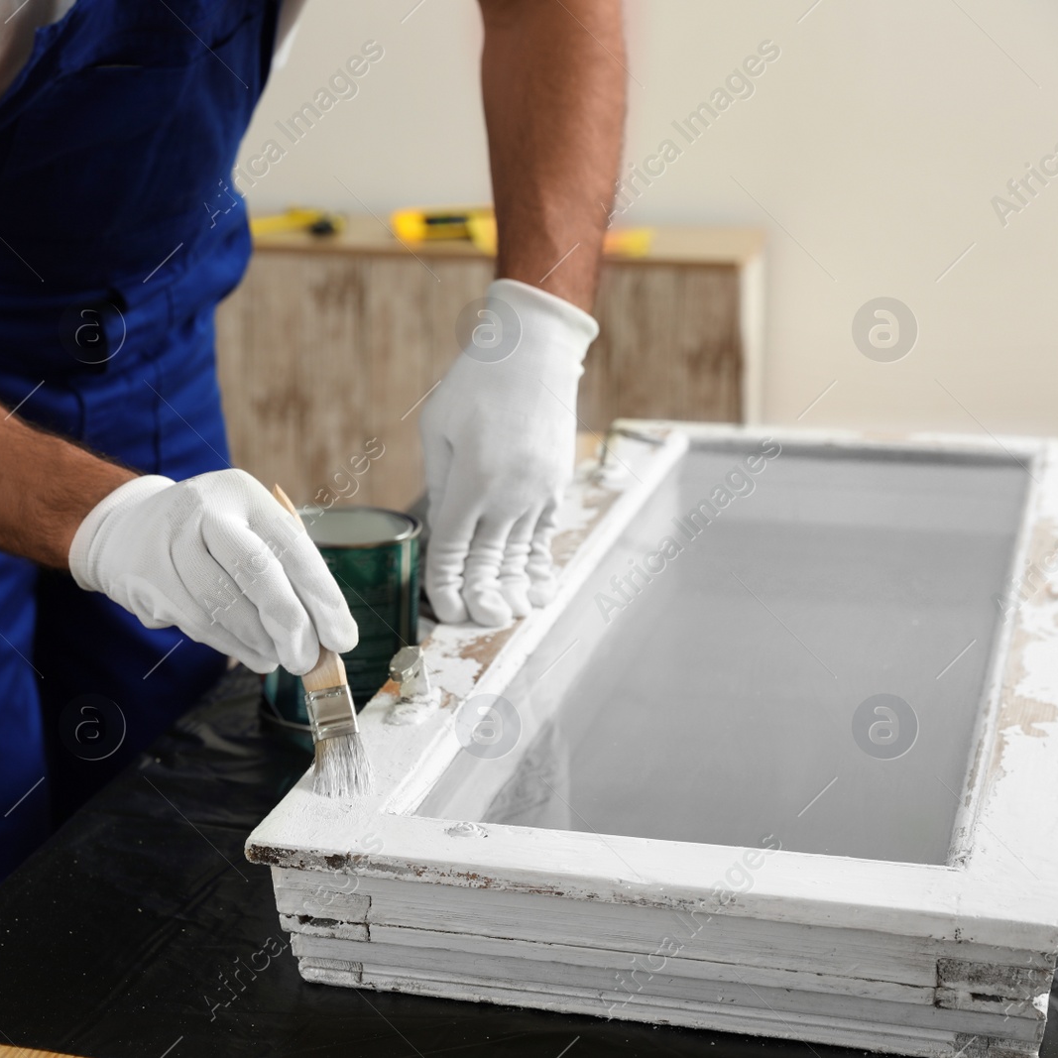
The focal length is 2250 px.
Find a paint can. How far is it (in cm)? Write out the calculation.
Location: (370, 598)
Edges: (306, 748), (393, 513)
Span in the image = √((393 − 306)² + (748 − 513)²) = 251 px
Physical span ≈ 15.1 cm
Depth = focal length × physical span / span in the image = 2250 × 15.1 / 251 = 135.4 cm
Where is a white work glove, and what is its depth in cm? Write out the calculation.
Location: (502, 454)
Edges: (473, 619), (530, 289)
Span in the image = √((530 − 473)² + (619 − 289)²) = 335 px
Physical span ≈ 21.1 cm
Depth = focal length × physical span / span in the image = 2250 × 21.1 / 335 = 141.7 cm
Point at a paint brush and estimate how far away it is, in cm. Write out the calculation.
Location: (330, 717)
Edges: (283, 489), (346, 796)
Span in the image = √((346 − 283)² + (796 − 489)²) = 313 px
Physical span ≈ 16.9 cm
Depth = focal length × physical span / span in the image = 2250 × 16.9 / 313 = 121.5 cm
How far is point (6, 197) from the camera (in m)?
1.46
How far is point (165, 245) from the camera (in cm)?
152.1
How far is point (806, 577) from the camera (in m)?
1.50
